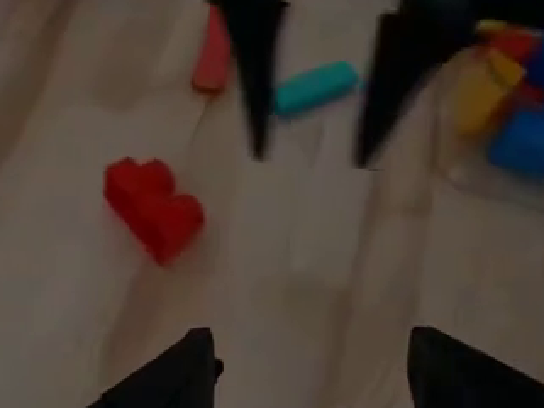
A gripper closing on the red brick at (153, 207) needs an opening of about 41mm.
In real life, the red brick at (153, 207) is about 68mm long.
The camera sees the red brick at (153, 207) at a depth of 334mm.
